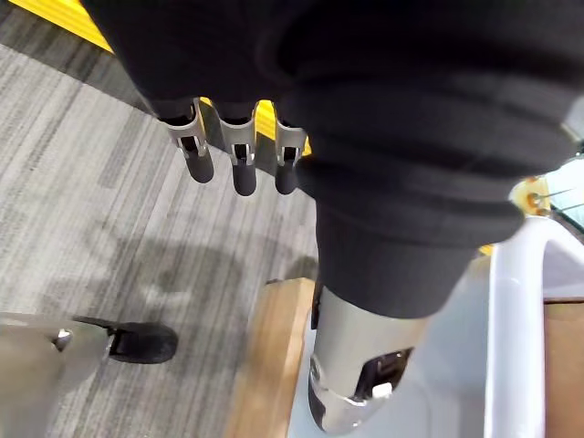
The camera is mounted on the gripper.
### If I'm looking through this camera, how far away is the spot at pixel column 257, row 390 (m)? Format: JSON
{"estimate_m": 0.522}

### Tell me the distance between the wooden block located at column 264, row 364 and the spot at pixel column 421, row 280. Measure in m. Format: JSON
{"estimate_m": 0.531}

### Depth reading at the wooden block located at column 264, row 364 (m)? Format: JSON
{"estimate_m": 0.535}

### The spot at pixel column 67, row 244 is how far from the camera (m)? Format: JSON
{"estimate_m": 0.476}

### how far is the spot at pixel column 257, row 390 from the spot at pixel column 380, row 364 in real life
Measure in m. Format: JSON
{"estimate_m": 0.501}

